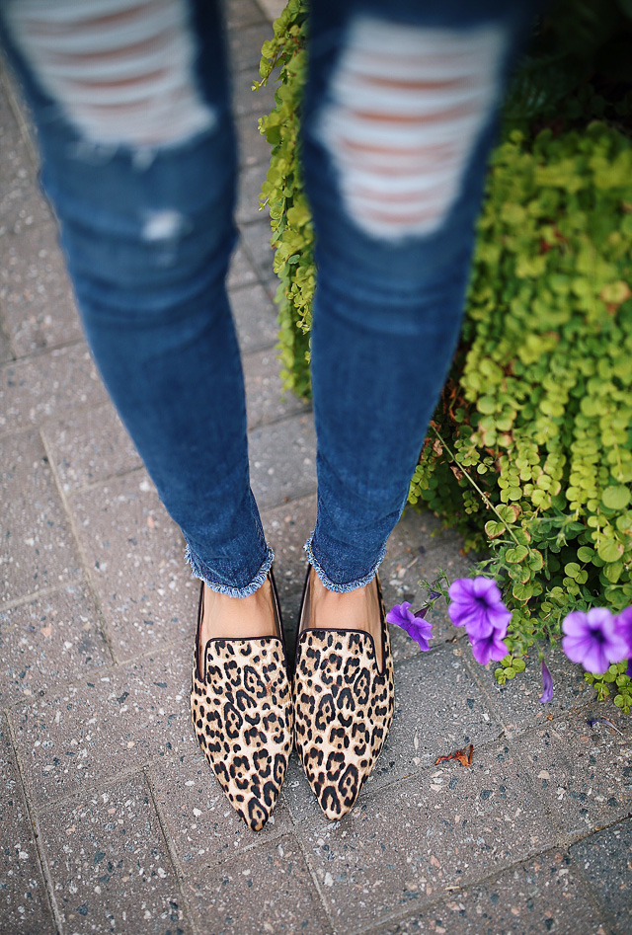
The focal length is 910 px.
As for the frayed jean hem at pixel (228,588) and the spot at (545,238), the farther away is the frayed jean hem at pixel (228,588).
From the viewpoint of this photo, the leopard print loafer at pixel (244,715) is 73.5 centimetres away.
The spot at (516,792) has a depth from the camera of 74.8 centimetres.
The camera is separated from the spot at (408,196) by 50.1 centimetres.
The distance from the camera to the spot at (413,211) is 50.6 centimetres.
